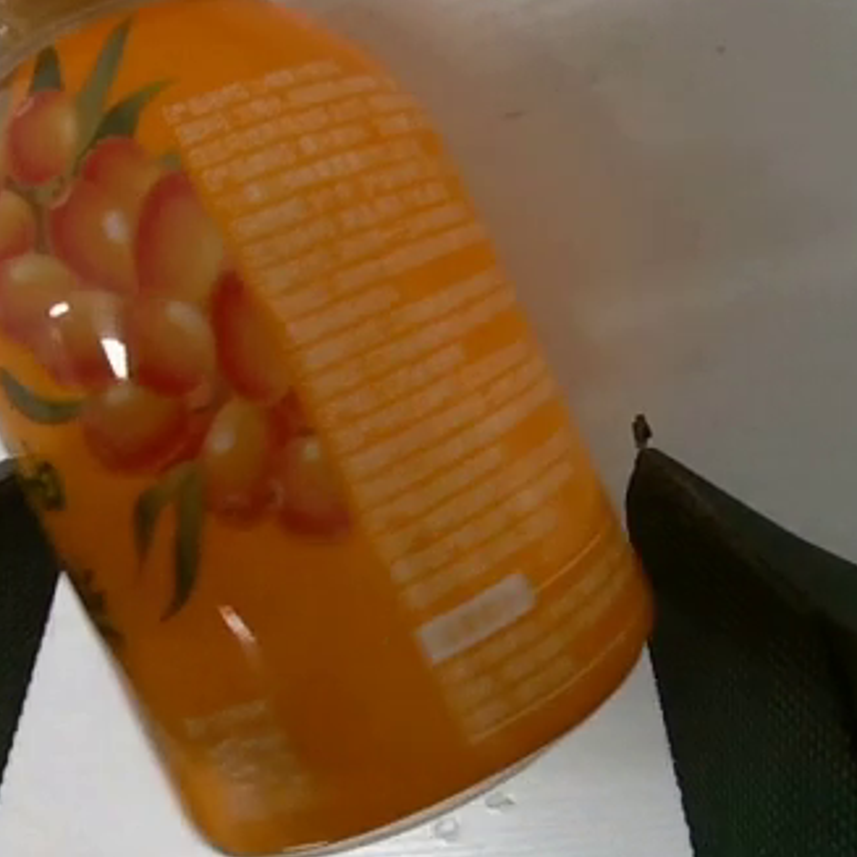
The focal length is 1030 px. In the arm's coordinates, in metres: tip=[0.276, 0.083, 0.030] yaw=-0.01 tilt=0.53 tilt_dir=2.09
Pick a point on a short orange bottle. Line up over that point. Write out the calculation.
Short orange bottle: at (260, 425)
Spot straight below the gripper: (347, 473)
Error right in the image ≈ 0.005 m, ignoring height (the point only appears left of the landing spot because of the viewpoint)
Error up in the image ≈ 0.030 m
Image right, in the arm's axes = (cos(yaw), sin(yaw)) = (cos(-0.01), sin(-0.01)) = (1.000, -0.010)
Image up, in the arm's axes = (-sin(yaw), cos(yaw)) = (0.010, 1.000)
Move = error right · image right + error up · image up = 0.005 · (1.000, -0.010) + 0.030 · (0.010, 1.000) = (0.005, 0.030) m
Target = tip + move = (0.276, 0.083) + (0.005, 0.030) = (0.281, 0.113) m
Length of the move = √(0.005² + 0.030²) = 0.030 m
Lined up before moving (within 0.02 m)? 0.030 ≥ 0.02, so no
